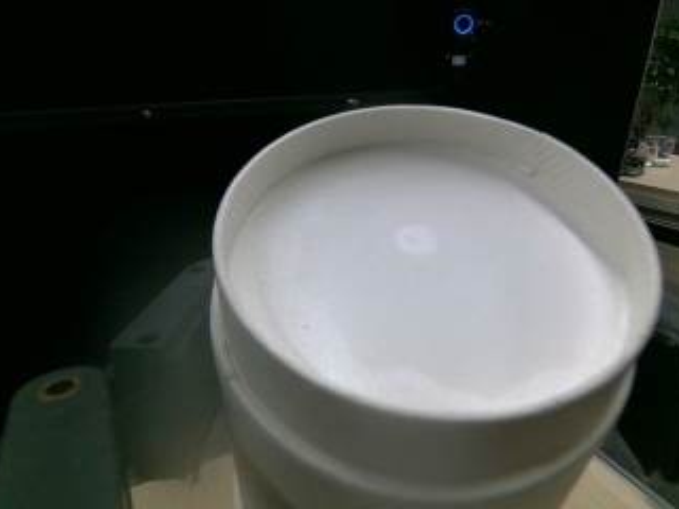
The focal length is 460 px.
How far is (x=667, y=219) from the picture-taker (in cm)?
130.8

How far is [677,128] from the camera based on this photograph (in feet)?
11.566

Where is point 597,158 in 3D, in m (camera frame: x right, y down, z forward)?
(0.647, -0.243, 1.123)

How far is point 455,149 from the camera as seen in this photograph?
107 millimetres

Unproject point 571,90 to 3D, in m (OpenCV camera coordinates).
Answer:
(0.567, -0.401, 1.093)

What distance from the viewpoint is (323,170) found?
0.096 m

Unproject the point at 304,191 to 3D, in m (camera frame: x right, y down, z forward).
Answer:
(-0.007, -0.013, 0.092)

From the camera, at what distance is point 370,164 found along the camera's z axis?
101 millimetres

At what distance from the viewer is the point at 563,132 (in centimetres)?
112.9

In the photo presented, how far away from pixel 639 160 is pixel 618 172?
0.598m

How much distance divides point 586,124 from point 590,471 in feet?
2.885

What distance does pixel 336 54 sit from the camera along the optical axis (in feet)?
3.687

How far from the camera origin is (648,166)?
1.616 metres

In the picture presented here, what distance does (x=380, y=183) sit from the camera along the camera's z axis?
96 millimetres

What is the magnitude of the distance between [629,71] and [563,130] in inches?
7.36
